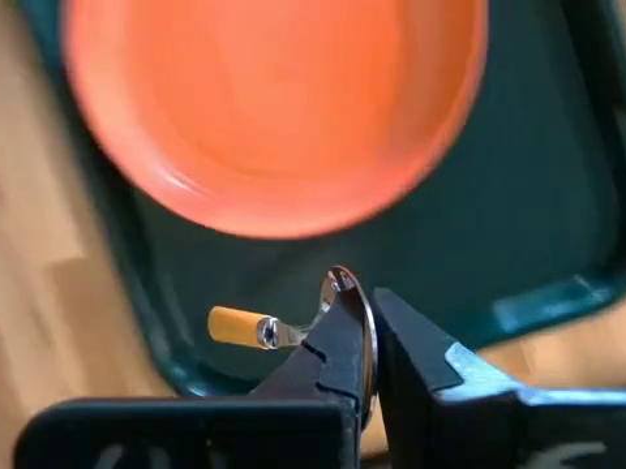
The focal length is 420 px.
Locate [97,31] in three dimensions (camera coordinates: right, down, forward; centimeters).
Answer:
(-13.9, -13.1, 27.5)

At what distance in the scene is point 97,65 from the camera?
276 millimetres

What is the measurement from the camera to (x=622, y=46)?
0.257 metres

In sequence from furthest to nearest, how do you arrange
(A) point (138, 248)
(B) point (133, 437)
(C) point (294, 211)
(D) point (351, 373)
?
(A) point (138, 248), (C) point (294, 211), (D) point (351, 373), (B) point (133, 437)

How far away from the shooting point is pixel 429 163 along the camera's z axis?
0.829ft

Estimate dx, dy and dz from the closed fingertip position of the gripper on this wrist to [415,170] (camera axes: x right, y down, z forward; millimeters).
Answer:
(48, -58, 145)

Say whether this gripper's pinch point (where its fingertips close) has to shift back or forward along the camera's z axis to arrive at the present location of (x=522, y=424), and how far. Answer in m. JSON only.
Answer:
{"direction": "back", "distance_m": 0.072}

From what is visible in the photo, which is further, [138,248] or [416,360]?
[138,248]

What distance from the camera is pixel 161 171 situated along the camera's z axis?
0.924ft

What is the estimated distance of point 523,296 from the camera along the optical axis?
29.1cm

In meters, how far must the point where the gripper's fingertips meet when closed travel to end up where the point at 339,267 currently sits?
0.194

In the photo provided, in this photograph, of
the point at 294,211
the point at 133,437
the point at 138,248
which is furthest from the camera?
the point at 138,248

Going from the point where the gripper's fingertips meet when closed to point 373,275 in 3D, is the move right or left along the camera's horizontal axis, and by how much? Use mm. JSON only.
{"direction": "right", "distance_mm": 29}

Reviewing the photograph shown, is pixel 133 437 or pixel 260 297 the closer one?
pixel 133 437

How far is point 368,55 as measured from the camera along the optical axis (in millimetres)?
284

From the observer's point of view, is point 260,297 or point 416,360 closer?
point 416,360

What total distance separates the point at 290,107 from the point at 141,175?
0.108m

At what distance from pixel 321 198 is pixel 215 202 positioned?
0.070 metres

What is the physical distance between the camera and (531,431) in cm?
3.5

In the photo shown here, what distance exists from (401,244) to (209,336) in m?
0.157

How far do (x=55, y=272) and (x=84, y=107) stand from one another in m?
0.131

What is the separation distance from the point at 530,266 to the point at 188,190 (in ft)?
0.788

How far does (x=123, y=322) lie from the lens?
32.3cm

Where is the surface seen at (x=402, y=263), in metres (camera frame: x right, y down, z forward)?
(0.064, 0.021, 0.298)

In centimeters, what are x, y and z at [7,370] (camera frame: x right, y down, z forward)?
(-23.9, 10.7, 33.5)

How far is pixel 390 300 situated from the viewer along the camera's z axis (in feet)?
0.316

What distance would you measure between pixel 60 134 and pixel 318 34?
0.664 ft
